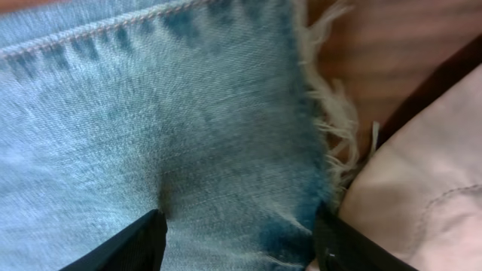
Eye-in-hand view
The gripper tips — how far from the jeans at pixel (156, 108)? In metres, please. Digits only. 0.054
the move, not forward, that aims the claw at the beige garment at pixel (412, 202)? In metres, please. Digits only. Count right and up as positive. 0.059, 0.016
What's the range from the camera to the beige garment? In metres, please. Digits only. 0.082
